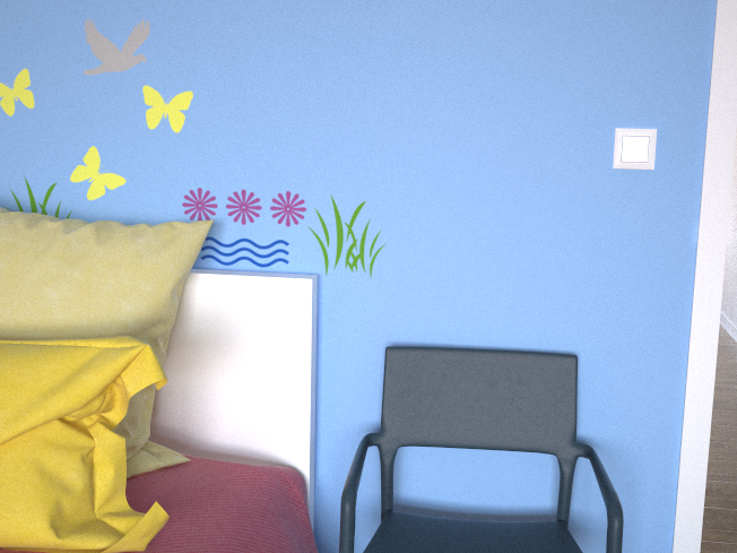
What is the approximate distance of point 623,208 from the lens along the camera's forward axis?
2.01m

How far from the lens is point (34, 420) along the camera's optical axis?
1537mm

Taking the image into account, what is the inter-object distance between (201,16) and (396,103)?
44 cm

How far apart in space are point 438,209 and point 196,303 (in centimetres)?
54

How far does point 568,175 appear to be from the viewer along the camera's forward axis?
2.01 m

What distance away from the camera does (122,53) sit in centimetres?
211

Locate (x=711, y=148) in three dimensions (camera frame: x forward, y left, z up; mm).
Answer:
(1954, -669, 249)

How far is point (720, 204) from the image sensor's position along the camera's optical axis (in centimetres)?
197

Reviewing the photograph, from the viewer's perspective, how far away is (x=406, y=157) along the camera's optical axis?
81.0 inches

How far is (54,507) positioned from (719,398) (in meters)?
4.25

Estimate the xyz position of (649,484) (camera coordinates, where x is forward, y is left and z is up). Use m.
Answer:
(2.10, -0.59, -0.44)

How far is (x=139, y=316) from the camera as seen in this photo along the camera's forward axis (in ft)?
6.21

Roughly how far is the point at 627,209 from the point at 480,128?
0.34m

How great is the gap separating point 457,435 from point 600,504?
1.16 feet

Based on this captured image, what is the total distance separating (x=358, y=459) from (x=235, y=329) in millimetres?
400

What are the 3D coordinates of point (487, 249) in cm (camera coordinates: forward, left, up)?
(206, -25, 6)

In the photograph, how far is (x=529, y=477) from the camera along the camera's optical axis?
6.99 feet

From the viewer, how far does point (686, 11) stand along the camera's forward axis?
1930 millimetres
